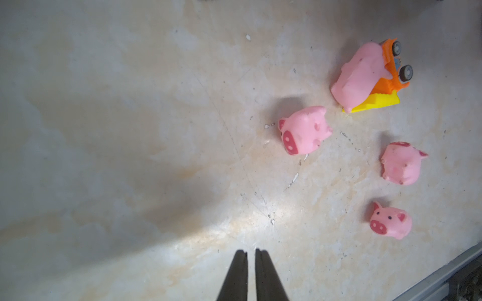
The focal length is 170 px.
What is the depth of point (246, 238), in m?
0.141
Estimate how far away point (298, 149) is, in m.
0.118
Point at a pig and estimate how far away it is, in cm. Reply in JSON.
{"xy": [305, 130], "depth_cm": 11.9}
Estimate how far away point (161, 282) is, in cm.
12.0
